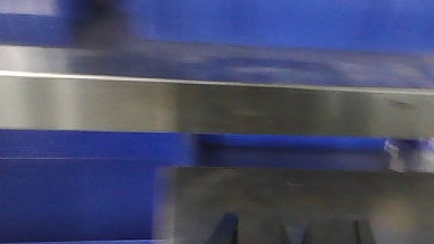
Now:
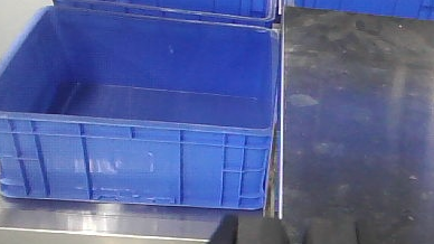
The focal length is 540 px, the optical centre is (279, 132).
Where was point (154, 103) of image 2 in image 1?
[59, 174]
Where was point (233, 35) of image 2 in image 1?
hidden
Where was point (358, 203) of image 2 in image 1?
out of view
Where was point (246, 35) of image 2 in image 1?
hidden
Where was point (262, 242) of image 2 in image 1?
on the gripper
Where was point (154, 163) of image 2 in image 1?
out of view
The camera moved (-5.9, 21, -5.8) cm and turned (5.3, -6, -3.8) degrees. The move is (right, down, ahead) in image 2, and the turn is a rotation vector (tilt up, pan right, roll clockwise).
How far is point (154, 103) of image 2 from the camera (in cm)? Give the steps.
Same point in image 1: (59, 174)
Lens distortion: small
Corrected for the turn = (59, 174) rotated by (-5.3, 6, 3.8) degrees = (117, 210)
Shift in y = 210 - 103 = 107 px
Pixels from centre = 210 - 132 = 78 px
Depth = (focal length · move down - pixels from centre · move ahead) / shift = (540 · 21 - 78 · (-5.8)) / 107 = (11340 - (-452.4)) / 107 = 11792.4 / 107 = 110.2 cm
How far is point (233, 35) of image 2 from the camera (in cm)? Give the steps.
Same point in image 1: hidden, so can't triangulate
Depth by eye ≈ 106.2 cm
